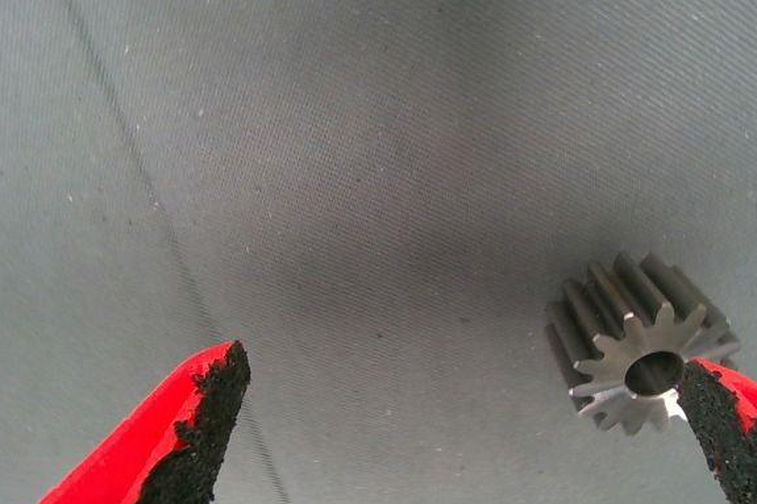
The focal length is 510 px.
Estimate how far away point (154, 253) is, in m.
0.129
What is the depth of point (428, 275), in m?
0.136
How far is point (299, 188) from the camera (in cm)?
12.3
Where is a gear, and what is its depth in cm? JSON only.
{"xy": [627, 328], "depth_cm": 11.6}
